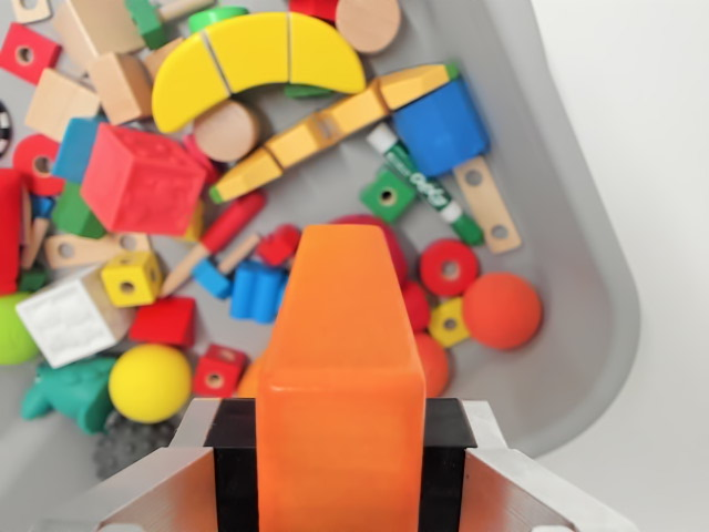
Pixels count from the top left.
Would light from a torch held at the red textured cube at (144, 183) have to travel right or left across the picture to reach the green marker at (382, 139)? Right.
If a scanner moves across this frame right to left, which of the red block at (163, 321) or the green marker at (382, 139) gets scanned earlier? The green marker.
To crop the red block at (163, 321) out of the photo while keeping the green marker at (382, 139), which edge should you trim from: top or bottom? Bottom.
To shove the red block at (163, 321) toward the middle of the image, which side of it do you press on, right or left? Left.
